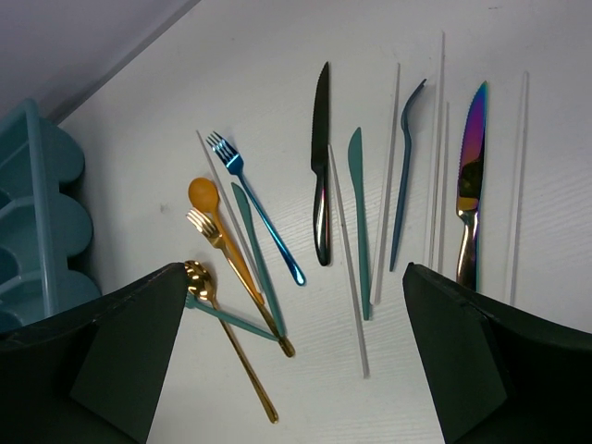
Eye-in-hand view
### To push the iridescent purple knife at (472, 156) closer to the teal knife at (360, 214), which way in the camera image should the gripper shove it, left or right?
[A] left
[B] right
[A]

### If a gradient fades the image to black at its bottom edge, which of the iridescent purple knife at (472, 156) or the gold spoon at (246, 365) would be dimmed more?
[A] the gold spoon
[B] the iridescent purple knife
[A]

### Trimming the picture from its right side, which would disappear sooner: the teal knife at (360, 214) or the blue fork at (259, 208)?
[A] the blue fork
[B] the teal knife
[B]

